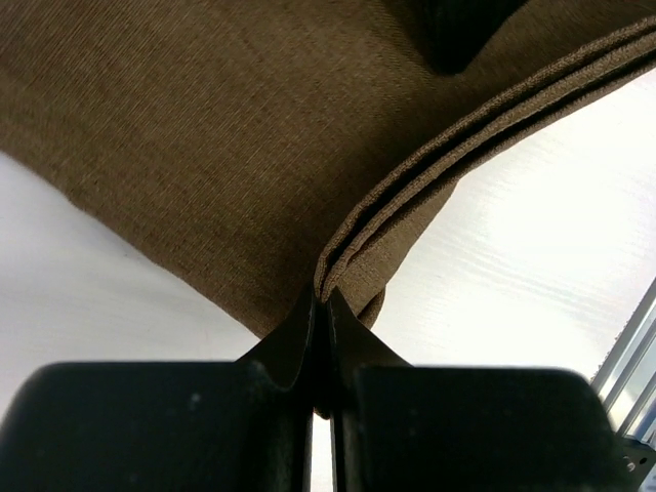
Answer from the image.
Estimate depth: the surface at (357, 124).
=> ~170 millimeters
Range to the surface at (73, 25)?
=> ~139 millimeters
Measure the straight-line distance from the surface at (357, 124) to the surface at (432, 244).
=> ~75 millimeters
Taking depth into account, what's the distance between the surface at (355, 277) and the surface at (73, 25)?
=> ~137 millimeters
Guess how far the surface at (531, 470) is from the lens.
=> ~29 millimeters
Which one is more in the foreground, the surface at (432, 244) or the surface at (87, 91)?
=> the surface at (87, 91)
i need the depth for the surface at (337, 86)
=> ~164 millimeters
